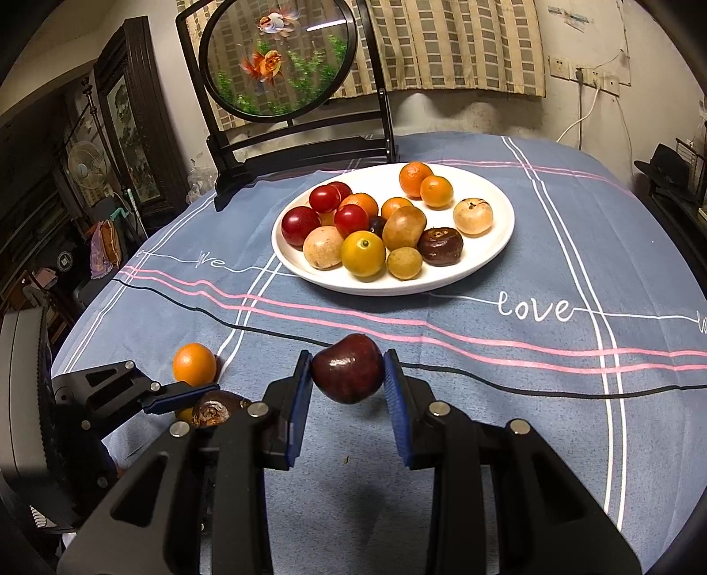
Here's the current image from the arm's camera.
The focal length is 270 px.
**Question:** Say which is nearer to the lens: point (242,367) or point (453,145). Answer in a sentence.
**Answer:** Looking at point (242,367) and point (453,145), the camera sits closer to point (242,367).

**Question:** What is the depth value of point (546,262)? No need to be exact. Answer in a sentence.
**Answer:** From the viewpoint of this photo, point (546,262) is 20 centimetres away.

**Question:** In three-dimensional space, how far apart are point (507,268) and point (242,367)? No need to be exact. Answer in a sentence.
**Answer:** distance from point (507,268) to point (242,367) is roughly 24 centimetres

**Question:** Which is nearest the camera out of point (263,88) and point (437,189)? Answer in a sentence.
**Answer:** Point (263,88) and point (437,189) differ in depth, and the closer of them is point (437,189).

**Question:** Please determine how far apart point (546,262) and point (263,88) are. No need to be exact. Answer in a sentence.
**Answer:** A string stretched from point (546,262) to point (263,88) would measure 50 centimetres.

**Question:** What's the camera depth reading for point (507,268)? No need to be exact. Answer in a sentence.
**Answer:** In this image, the depth of point (507,268) is roughly 21 centimetres.

